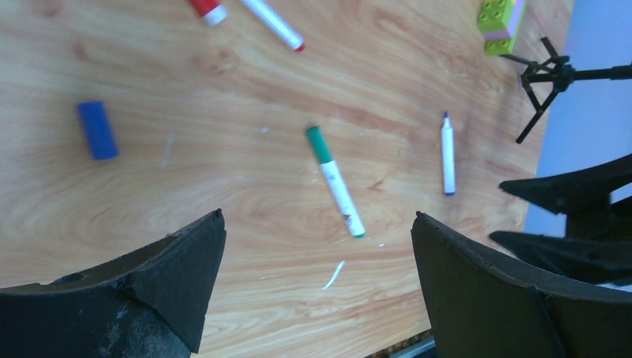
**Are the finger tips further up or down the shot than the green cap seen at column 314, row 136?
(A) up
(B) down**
B

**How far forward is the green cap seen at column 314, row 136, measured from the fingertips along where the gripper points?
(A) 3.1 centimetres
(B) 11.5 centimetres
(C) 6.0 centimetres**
B

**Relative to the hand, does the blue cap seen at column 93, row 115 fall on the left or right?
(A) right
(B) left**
B

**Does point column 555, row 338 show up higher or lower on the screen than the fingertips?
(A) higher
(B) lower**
B

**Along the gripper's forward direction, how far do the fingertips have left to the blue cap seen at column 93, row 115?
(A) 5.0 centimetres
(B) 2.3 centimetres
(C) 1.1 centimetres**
A

